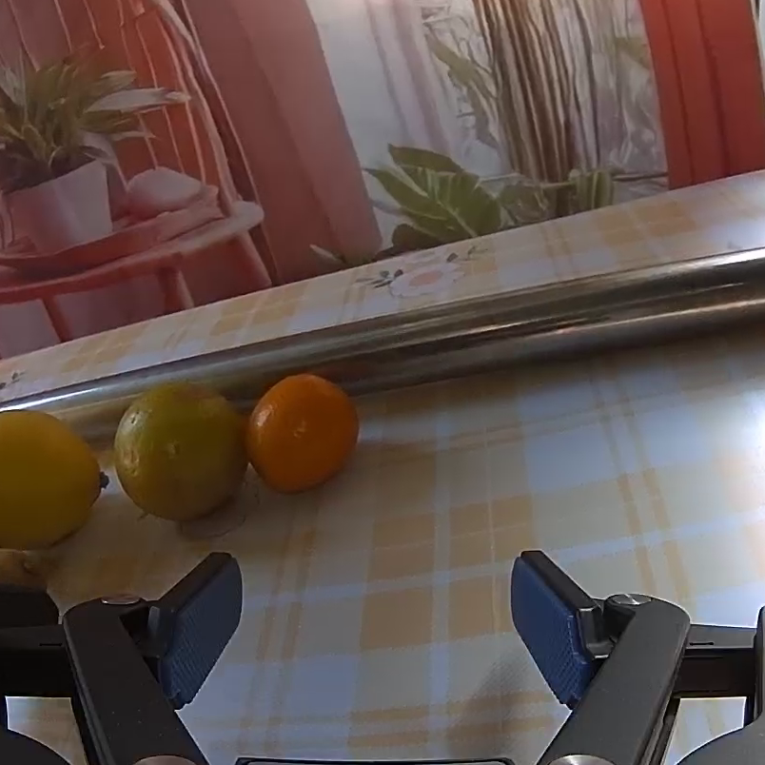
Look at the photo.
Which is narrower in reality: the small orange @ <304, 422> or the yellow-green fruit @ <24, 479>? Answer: The small orange
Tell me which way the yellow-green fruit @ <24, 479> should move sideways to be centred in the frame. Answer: Right
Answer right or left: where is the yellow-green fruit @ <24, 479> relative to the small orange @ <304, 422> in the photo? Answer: Left
